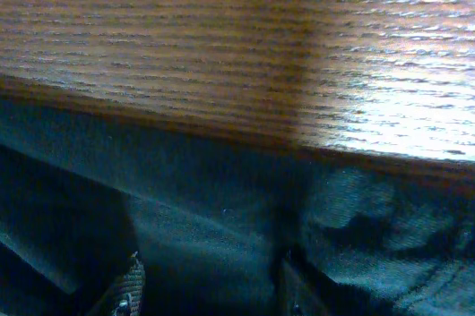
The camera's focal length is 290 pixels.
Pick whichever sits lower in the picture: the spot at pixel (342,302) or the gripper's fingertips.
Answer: In the picture, the spot at pixel (342,302) appears lower than the gripper's fingertips.
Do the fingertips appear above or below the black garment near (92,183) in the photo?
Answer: The fingertips appear below the black garment near (92,183) in the photo.
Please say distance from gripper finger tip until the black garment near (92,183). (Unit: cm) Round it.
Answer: The gap is 5 cm.
